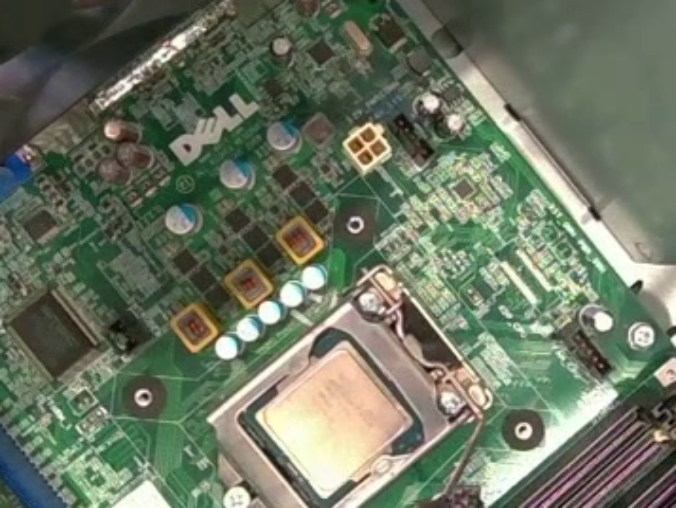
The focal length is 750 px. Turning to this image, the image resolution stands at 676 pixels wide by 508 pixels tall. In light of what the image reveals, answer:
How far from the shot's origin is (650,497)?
203 millimetres

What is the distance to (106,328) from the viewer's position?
212mm

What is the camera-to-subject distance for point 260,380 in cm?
20.8

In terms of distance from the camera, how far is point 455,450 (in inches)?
8.29

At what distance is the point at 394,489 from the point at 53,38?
5.63 inches

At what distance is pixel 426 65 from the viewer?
8.26 inches

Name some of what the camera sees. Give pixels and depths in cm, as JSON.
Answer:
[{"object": "cpu", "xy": [334, 419], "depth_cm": 20.6}, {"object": "motherboard", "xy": [175, 326], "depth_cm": 20.5}]

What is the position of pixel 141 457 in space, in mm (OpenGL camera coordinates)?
(-54, -56, -213)

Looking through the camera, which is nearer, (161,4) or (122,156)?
(161,4)

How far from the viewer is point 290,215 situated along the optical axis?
212 millimetres

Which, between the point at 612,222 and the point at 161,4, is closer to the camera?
the point at 161,4

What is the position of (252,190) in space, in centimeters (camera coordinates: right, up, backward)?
(-2.4, 1.8, -21.3)

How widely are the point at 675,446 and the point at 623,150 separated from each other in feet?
0.30

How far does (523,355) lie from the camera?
0.21m

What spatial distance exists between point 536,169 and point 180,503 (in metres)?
0.14

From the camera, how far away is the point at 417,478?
0.21 metres

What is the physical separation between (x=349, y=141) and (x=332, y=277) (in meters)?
0.04
